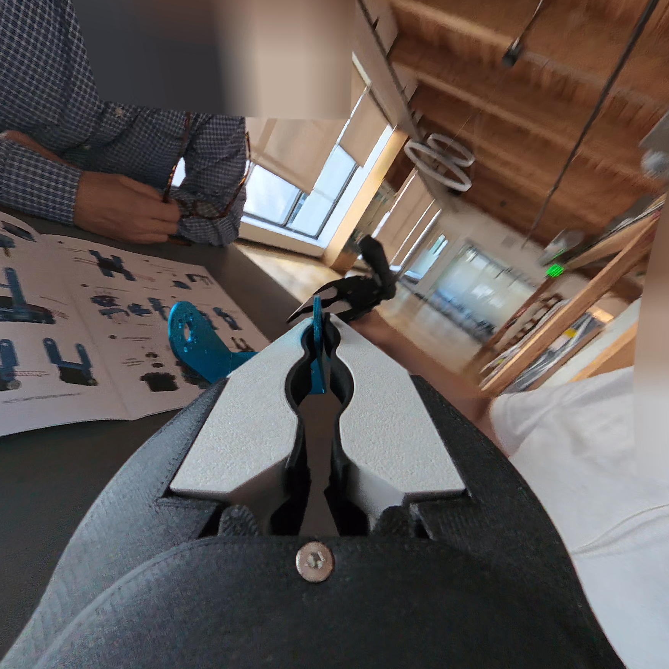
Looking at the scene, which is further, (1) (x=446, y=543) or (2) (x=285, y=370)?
(2) (x=285, y=370)

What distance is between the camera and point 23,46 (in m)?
0.370

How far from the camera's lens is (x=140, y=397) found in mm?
243

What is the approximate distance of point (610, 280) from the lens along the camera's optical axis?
361.4cm

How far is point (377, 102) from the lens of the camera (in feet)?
16.856

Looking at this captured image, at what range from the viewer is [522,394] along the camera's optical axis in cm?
46.7

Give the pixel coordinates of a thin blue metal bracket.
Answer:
(316, 352)

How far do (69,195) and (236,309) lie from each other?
9.23 inches

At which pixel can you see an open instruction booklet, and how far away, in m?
(55, 336), 0.235 m

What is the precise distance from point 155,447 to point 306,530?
20.3 centimetres

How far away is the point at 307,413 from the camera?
351 millimetres

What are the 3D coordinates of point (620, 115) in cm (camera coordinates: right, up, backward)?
(293.2, 223.2, -339.6)

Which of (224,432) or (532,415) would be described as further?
(532,415)

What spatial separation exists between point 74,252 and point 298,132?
4898 mm

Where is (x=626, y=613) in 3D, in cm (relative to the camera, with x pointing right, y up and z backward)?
(19.1, -18.5, -20.3)

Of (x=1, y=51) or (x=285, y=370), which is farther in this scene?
(x=1, y=51)

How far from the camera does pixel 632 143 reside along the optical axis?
3.492 m

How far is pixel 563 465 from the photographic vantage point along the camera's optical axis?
321 millimetres

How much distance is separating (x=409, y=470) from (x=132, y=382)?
0.852ft
